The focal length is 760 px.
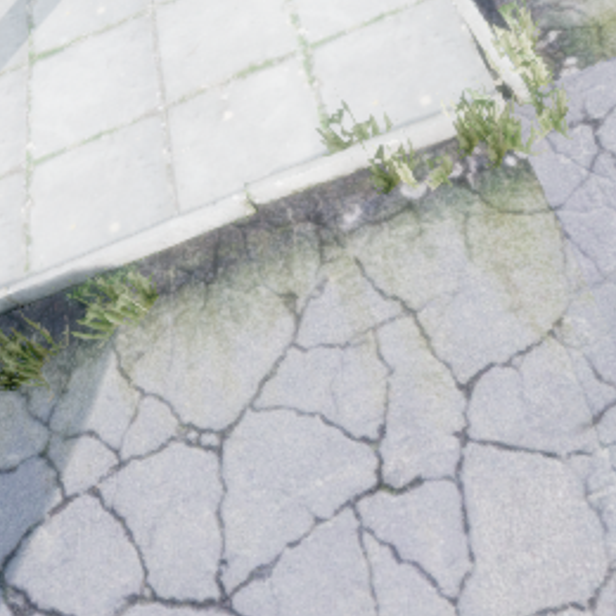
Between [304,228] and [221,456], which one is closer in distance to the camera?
[221,456]

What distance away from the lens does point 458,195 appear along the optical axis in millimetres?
3868

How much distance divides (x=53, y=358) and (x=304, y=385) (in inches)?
60.1

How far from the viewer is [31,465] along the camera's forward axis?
4247 mm

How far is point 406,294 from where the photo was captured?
3.77 metres

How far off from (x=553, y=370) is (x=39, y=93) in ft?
13.4

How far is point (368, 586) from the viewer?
335cm

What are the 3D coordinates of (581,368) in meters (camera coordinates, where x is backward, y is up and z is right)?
(-3.30, -0.26, 1.22)

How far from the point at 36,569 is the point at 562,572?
8.06ft

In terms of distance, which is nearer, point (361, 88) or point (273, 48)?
point (361, 88)

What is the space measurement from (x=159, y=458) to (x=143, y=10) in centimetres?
327

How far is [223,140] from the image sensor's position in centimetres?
464

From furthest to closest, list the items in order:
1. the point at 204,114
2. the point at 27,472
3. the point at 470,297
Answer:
the point at 204,114, the point at 27,472, the point at 470,297

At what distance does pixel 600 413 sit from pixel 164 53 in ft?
12.1

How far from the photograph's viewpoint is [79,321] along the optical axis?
13.6 ft

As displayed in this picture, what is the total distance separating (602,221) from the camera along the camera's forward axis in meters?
3.51

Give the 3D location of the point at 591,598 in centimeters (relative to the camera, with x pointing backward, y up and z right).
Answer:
(-299, -110, 110)

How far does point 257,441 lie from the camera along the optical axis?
12.5ft

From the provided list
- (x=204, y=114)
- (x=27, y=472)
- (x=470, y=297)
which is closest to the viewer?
(x=470, y=297)

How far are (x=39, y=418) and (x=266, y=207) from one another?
1.63m

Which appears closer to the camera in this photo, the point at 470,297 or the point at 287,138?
the point at 470,297

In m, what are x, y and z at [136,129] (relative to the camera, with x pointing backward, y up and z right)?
(-4.97, 1.19, -1.09)

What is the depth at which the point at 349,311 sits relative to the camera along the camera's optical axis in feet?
12.7
